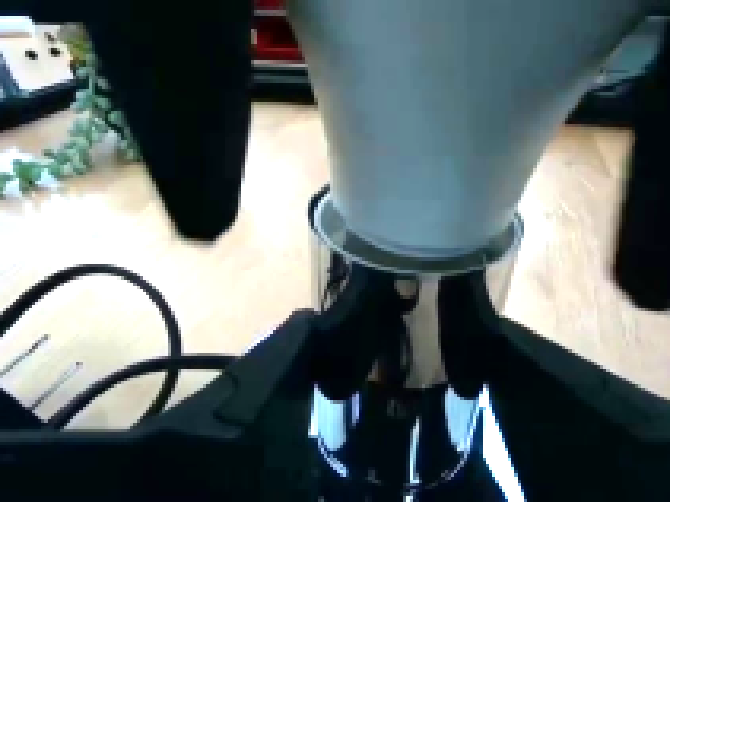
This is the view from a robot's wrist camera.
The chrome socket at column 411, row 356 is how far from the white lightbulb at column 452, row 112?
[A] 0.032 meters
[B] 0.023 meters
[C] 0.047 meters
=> [C] 0.047 meters
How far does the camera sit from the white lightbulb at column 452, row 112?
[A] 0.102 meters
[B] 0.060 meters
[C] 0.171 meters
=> [B] 0.060 meters
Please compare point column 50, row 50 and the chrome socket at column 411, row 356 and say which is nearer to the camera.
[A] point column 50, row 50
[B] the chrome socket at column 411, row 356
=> [B] the chrome socket at column 411, row 356
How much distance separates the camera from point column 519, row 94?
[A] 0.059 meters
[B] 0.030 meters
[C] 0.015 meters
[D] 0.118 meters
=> [A] 0.059 meters
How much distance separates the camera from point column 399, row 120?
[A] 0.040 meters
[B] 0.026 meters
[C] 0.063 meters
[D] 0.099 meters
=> [C] 0.063 meters
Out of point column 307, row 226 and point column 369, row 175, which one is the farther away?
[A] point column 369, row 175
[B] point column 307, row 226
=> [B] point column 307, row 226
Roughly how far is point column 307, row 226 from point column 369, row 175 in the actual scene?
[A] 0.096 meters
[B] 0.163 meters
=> [B] 0.163 meters
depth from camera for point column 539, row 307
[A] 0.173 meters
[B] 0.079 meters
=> [A] 0.173 meters
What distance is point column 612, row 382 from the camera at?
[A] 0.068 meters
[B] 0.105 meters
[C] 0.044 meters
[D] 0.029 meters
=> [A] 0.068 meters
